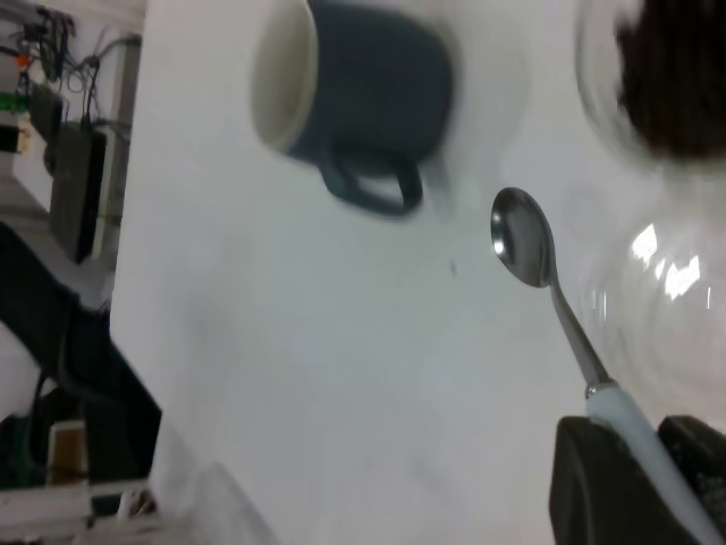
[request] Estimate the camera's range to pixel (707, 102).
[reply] 7.2 inches
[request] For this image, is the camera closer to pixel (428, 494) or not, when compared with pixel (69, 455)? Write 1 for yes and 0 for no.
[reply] 1
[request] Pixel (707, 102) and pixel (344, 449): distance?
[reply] 13.1 inches
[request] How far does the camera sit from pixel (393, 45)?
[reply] 13.8 inches
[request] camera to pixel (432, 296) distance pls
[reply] 15.2 inches
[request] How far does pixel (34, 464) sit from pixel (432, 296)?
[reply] 113.9 inches
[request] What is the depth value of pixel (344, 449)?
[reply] 18.0 inches
